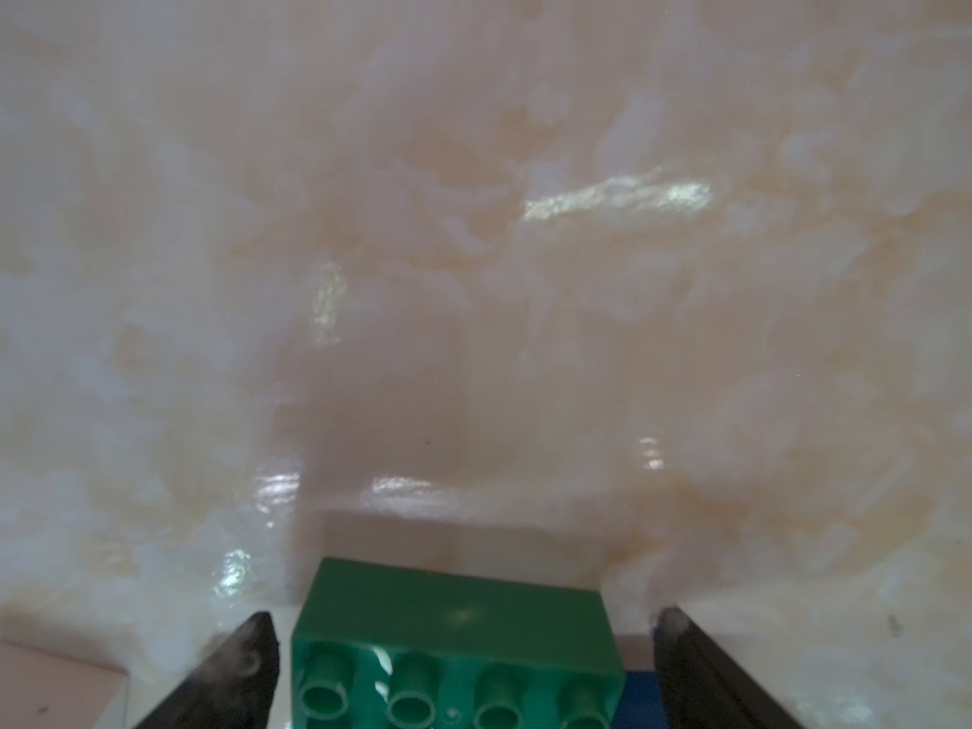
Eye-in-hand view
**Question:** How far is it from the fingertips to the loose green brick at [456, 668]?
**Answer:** 12 mm

